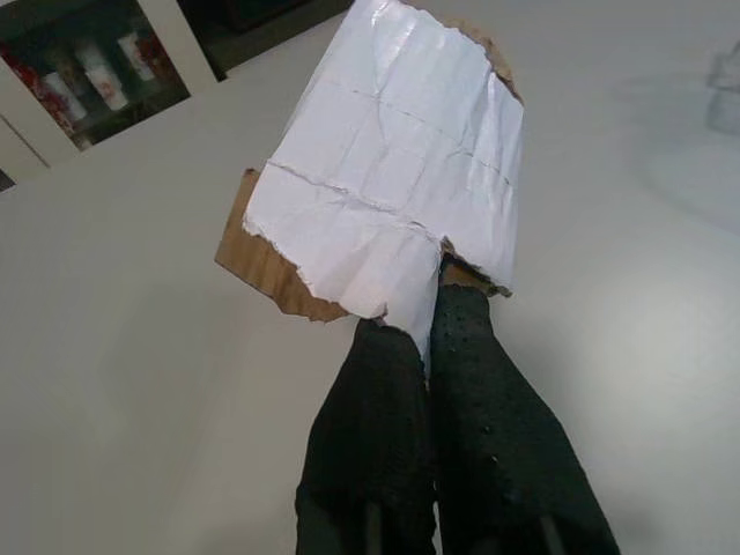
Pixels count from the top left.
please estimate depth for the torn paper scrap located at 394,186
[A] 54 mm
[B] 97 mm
B
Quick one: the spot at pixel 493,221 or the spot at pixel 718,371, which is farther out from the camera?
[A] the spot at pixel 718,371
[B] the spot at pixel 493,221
A
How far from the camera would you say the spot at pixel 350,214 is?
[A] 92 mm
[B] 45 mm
A
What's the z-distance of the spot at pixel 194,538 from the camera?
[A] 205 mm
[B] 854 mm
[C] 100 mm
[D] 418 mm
A
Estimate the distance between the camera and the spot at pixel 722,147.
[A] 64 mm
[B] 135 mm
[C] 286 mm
C
